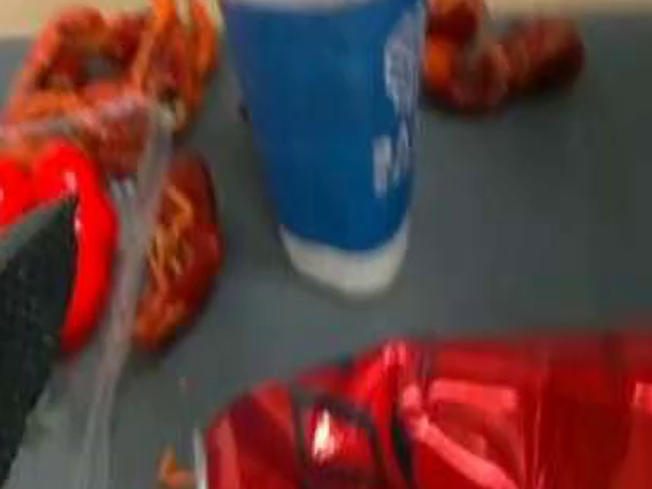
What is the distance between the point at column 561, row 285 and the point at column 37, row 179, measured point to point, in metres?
Roughly 0.225 metres in a straight line.

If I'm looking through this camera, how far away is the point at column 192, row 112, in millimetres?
Roughly 393 millimetres from the viewpoint.

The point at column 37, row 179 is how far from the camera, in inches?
Roughly 13.5 inches.

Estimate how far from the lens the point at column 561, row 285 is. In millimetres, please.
Close to 291 millimetres.

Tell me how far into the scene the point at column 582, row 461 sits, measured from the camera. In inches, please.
It's about 7.6 inches away.

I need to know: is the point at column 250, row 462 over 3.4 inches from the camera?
Yes

